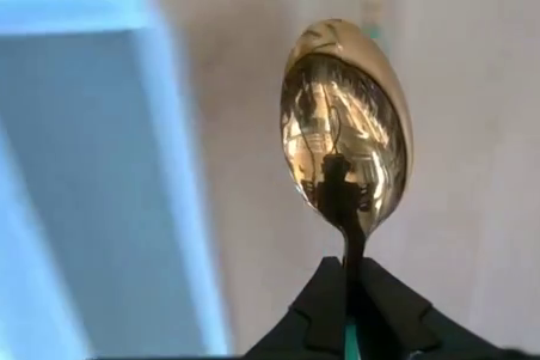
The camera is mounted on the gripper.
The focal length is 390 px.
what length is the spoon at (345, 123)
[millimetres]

close to 52 mm

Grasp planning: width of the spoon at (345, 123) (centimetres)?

3.3 cm, roughly.

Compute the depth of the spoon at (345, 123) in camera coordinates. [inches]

Approximately 3.7 in.

